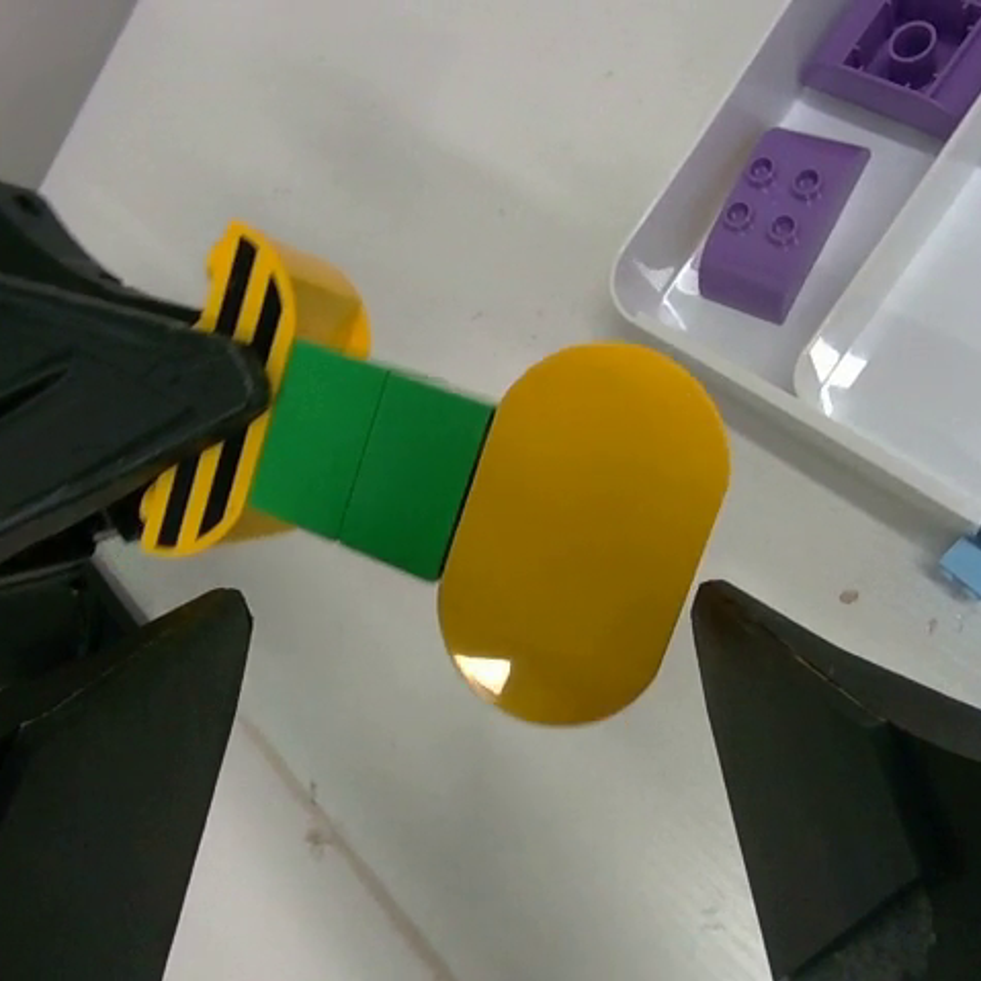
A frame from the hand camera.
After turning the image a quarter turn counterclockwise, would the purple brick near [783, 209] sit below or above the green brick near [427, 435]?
above
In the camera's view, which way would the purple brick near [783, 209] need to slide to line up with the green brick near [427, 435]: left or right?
left
